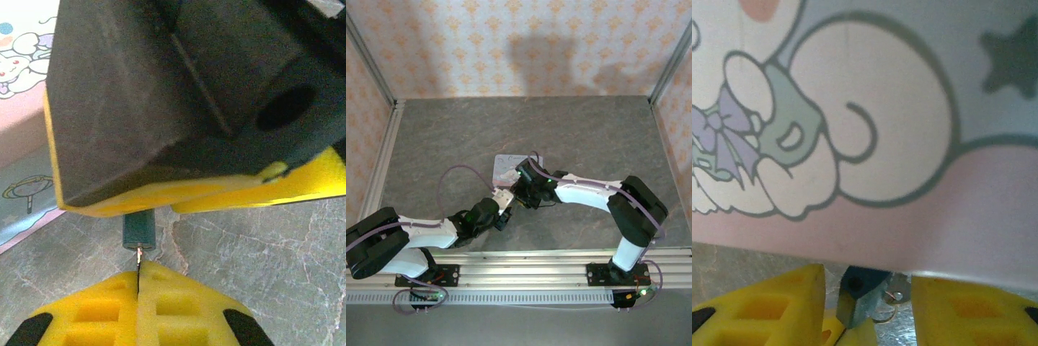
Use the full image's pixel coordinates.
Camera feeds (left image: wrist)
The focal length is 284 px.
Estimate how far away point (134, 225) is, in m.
0.094
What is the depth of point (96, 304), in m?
0.070
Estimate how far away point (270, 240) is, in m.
0.137
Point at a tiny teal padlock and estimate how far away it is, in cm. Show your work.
Location: (139, 230)
Edges: (123, 230), (155, 230)
Size in the image = 155 - 123 = 32 px
Physical size: about 1.1 cm
Depth = focal length * physical size / size in the image = 284 * 1.1 / 32 = 9.8 cm
